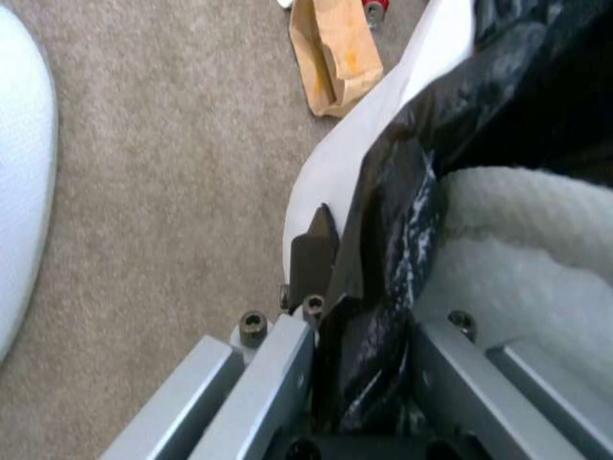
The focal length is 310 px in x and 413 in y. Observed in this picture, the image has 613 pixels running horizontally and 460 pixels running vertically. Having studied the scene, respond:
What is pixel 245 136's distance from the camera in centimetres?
41.7

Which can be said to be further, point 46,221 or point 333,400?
point 46,221

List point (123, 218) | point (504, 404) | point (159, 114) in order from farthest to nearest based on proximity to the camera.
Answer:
point (159, 114), point (123, 218), point (504, 404)

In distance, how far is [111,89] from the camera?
0.343m

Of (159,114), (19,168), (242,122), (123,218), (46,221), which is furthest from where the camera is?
(242,122)

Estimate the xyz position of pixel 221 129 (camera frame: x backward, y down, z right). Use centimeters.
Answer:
(-40.2, -9.5, -10.8)

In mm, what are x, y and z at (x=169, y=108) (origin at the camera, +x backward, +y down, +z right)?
(-372, -108, -163)

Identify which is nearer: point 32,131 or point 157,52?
point 32,131

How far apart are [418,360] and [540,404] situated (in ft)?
0.090

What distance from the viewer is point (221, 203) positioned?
0.372 m

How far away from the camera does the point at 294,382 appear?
80 millimetres

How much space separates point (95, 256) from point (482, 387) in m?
0.326

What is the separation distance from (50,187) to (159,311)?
128 millimetres

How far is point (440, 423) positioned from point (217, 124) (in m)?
0.379

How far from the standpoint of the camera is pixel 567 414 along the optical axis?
6.4cm

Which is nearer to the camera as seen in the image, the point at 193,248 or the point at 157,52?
the point at 193,248

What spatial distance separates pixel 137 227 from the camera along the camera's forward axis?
0.318m

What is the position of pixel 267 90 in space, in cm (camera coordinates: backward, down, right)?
(-45.9, -15.2, -5.6)

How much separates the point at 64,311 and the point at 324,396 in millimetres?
284

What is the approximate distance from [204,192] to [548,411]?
350 millimetres

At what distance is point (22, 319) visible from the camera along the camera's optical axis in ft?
0.827

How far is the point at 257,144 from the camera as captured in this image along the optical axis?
0.423 m

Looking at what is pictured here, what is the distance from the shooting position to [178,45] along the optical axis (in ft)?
1.319
